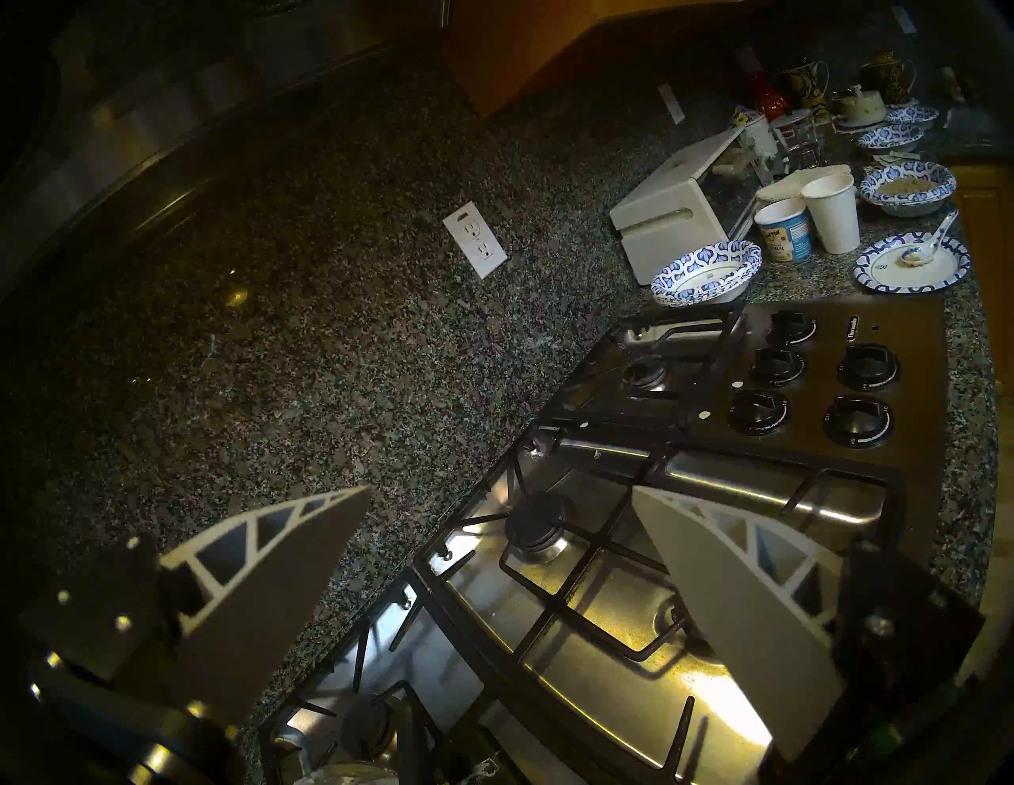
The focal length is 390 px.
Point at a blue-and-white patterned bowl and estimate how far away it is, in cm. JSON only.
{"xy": [688, 276], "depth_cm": 67.1}
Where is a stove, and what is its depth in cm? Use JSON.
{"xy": [536, 630], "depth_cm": 33.9}
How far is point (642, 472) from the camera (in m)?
0.423
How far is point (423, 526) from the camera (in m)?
0.593
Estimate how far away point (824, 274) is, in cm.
51.6
